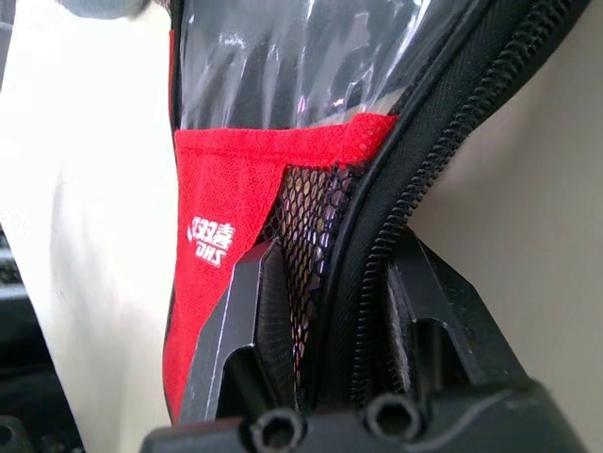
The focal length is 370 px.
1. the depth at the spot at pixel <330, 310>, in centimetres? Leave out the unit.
7.3
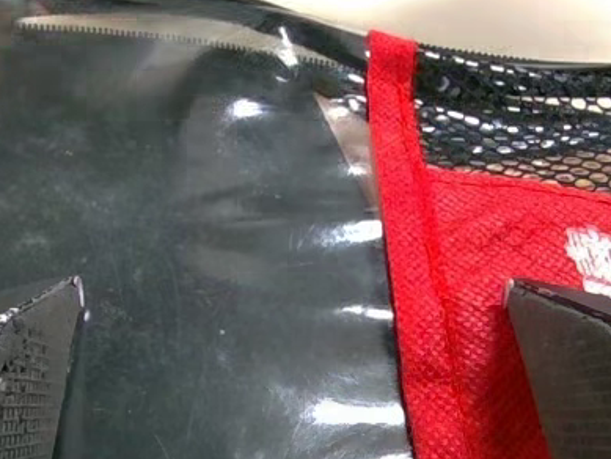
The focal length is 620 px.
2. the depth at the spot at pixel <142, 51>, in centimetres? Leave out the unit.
14.8
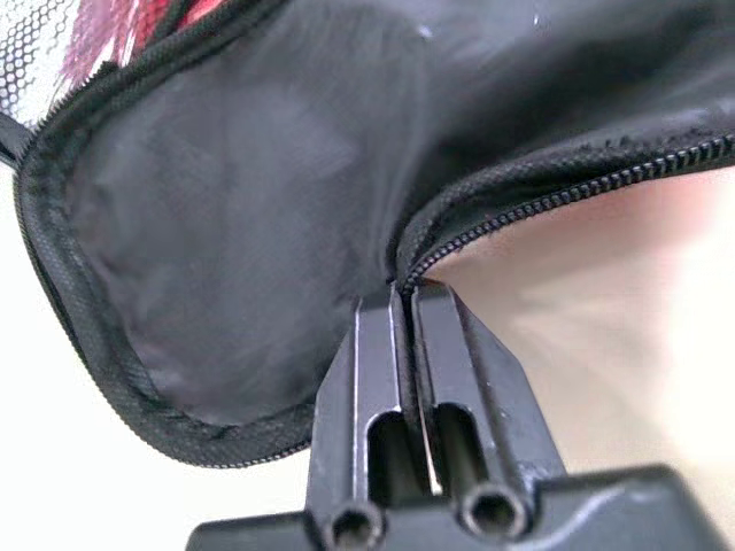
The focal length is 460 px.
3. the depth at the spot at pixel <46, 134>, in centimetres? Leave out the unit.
15.6
